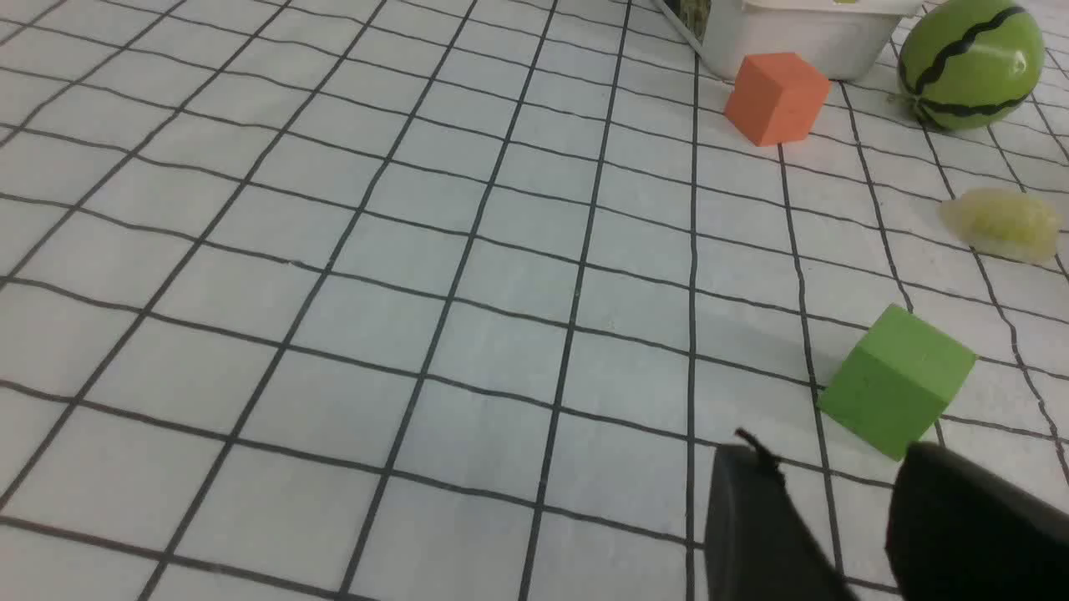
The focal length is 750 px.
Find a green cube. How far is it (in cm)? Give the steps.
Position in the image: (899, 380)
Edge pixels: (858, 436), (934, 327)
Size in pixels = sqrt((934 - 858)^2 + (436 - 327)^2) = 133 px
Physical size ≈ 4.7 cm
Depth = focal length * physical size / size in pixels = 750 * 4.7 / 133 = 26.5 cm
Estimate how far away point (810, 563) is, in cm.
8.6
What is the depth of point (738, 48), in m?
0.444
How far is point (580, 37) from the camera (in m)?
0.476
